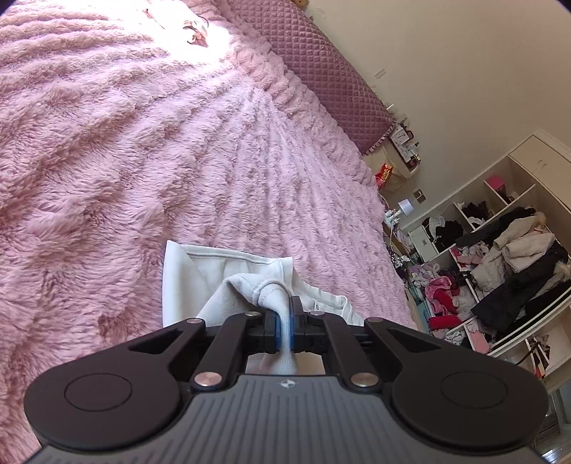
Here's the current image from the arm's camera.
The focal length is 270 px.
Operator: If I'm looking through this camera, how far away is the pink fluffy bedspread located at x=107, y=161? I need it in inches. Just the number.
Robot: 9.3
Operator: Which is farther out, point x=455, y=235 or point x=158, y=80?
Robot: point x=455, y=235
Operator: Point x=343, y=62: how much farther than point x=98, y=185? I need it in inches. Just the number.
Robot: 52.0
